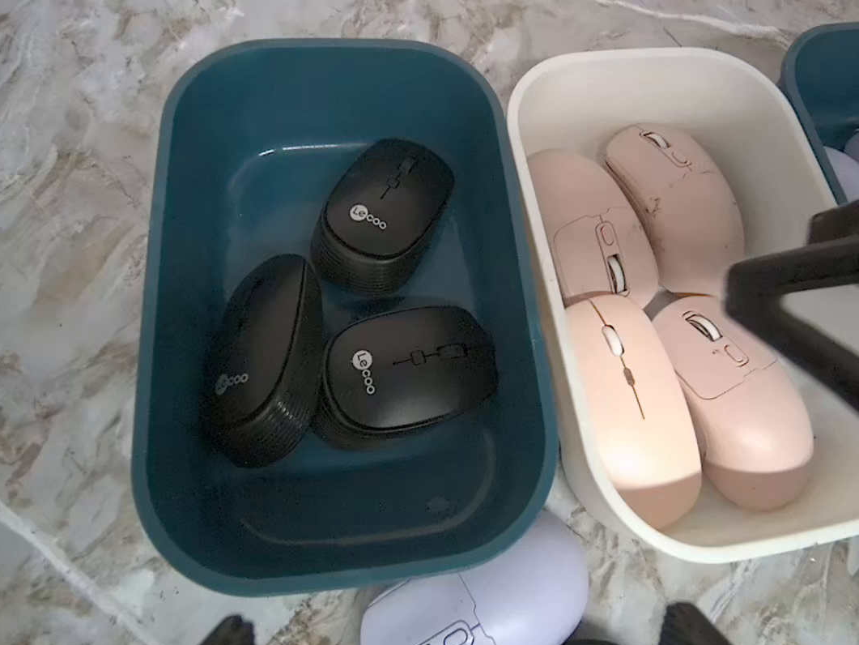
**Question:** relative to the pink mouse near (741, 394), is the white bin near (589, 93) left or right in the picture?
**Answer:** left

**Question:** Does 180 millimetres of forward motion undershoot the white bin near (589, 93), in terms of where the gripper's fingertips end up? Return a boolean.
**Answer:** true

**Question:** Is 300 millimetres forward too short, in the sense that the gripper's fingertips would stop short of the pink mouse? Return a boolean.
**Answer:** false

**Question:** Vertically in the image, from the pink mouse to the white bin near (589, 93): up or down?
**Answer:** up

